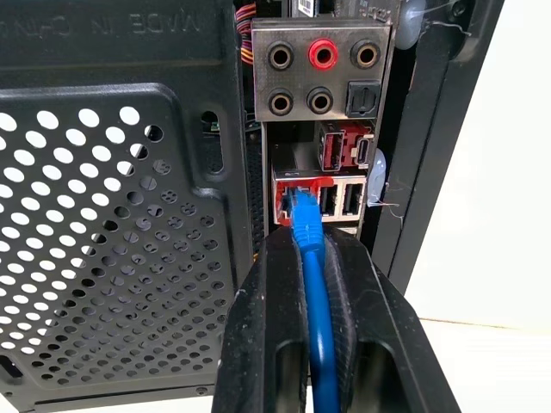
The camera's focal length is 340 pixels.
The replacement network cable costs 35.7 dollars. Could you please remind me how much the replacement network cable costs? The replacement network cable costs 35.7 dollars.
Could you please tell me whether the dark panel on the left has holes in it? Yes, it does.
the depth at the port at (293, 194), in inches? 4.3in
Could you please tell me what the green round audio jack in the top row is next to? The coloured round jack in the top row is actually red rather than green, and it sits between two dark jacks.
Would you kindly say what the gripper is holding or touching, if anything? The gripper appears to be holding a blue cable between its black fingers.
